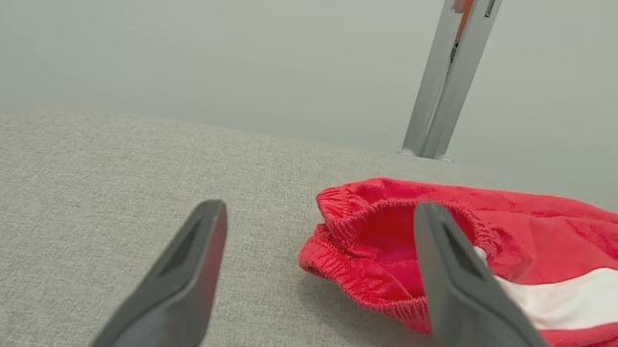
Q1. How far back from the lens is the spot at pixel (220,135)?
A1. Looks like 43.5 cm.

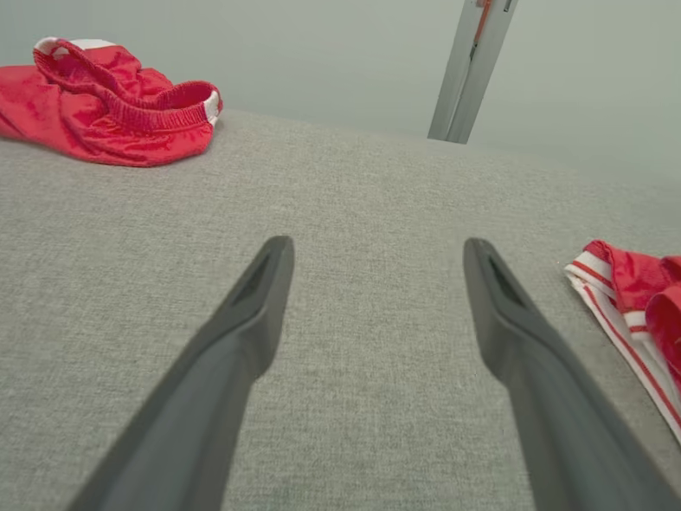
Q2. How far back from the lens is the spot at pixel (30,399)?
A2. Looks like 17.2 cm.

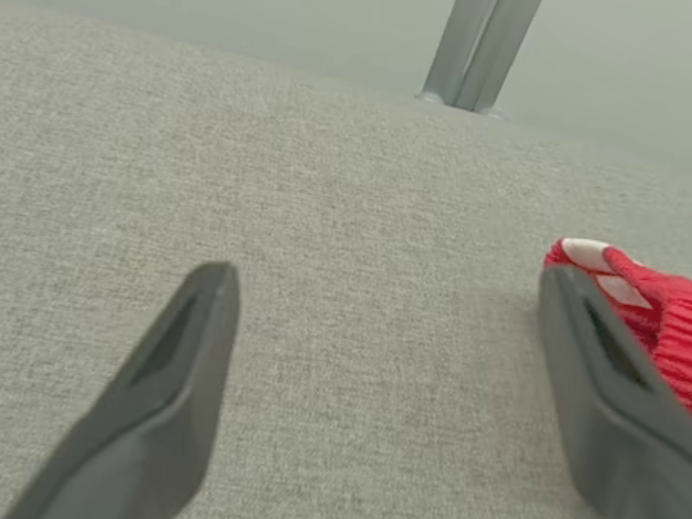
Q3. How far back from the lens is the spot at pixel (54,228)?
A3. Looks like 24.4 cm.

